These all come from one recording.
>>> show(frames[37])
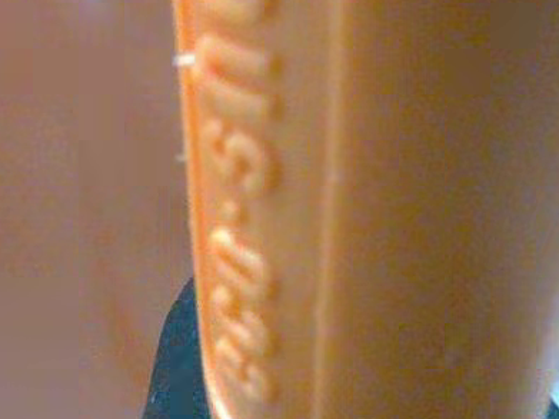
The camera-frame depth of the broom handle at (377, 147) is 1.9in.
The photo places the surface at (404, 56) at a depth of 1.7in.
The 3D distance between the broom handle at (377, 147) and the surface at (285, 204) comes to 0.4in.
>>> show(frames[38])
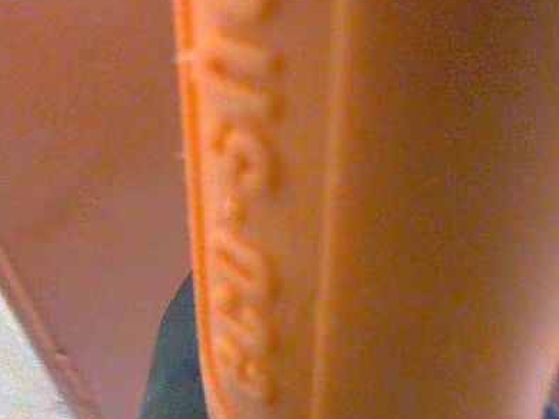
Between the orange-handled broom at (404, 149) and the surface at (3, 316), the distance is 36.2in.
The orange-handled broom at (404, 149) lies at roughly 1.8in from the camera.
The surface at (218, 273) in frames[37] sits 2.5in from the camera.
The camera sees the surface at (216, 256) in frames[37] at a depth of 2.5in.
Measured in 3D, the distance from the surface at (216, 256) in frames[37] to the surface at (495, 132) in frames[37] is 1.3in.
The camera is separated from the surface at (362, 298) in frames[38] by 2.1in.
